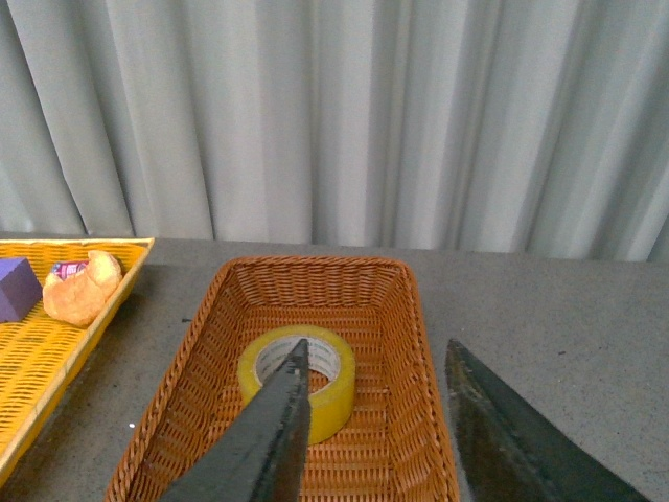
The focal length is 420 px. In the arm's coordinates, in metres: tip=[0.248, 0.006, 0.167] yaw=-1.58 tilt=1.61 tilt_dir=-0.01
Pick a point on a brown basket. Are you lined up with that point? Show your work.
Brown basket: pixel (391, 454)
Spot straight below the gripper: below the image
Error right in the image ≈ 0.037 m
Error up in the image ≈ 0.165 m
Image right, in the arm's axes = (cos(yaw), sin(yaw)) = (cos(-1.58), sin(-1.58)) = (-0.009, -1.000)
Image up, in the arm's axes = (-sin(yaw), cos(yaw)) = (1.000, -0.009)
Move = error right × image right + error up × image up = 0.037 × (-0.009, -1.000) + 0.165 × (1.000, -0.009) = (0.165, -0.038) m
Goal = tip + move = (0.248, 0.006) + (0.165, -0.038) = (0.413, -0.032) m
Distance to move = √(0.165² + (-0.038)²) = 0.169 m
Lined up (within 0.02 m)? 0.169 ≥ 0.02, so no
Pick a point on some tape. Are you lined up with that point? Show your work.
Tape: pixel (330, 355)
Spot straight below the gripper: below the image
Error right in the image ≈ -0.016 m
Error up in the image ≈ 0.240 m
Image right, in the arm's axes = (cos(yaw), sin(yaw)) = (cos(-1.58), sin(-1.58)) = (-0.009, -1.000)
Image up, in the arm's axes = (-sin(yaw), cos(yaw)) = (1.000, -0.009)
Move = error right × image right + error up × image up = -0.016 × (-0.009, -1.000) + 0.240 × (1.000, -0.009) = (0.240, 0.014) m
Goal = tip + move = (0.248, 0.006) + (0.240, 0.014) = (0.488, 0.020) m
Distance to move = √(0.240² + 0.014²) = 0.240 m
Lined up (within 0.02 m)? 0.240 ≥ 0.02, so no
